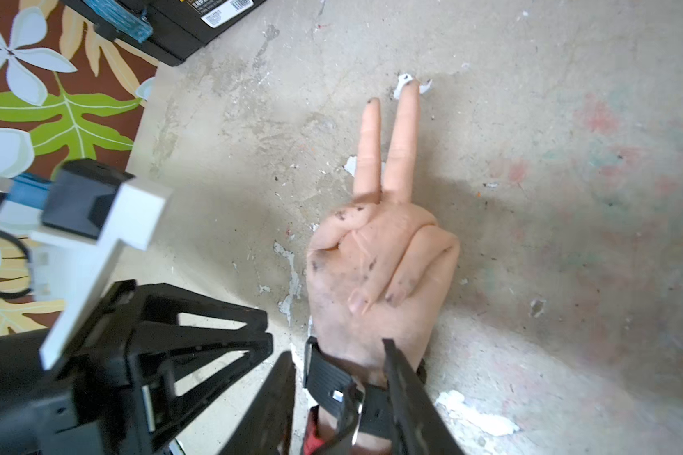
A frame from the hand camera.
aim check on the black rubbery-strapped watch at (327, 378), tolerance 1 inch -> No.
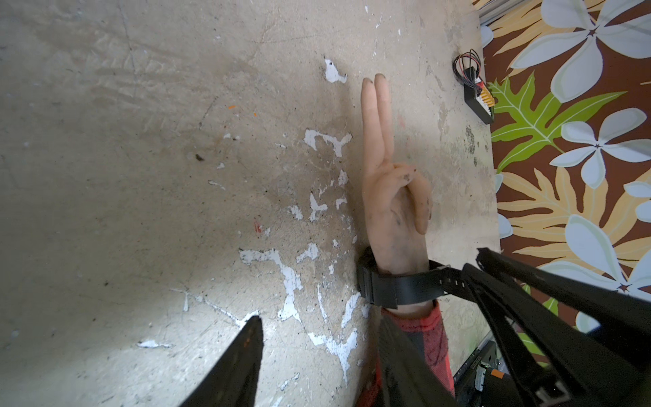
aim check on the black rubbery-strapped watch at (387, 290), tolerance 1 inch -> No.
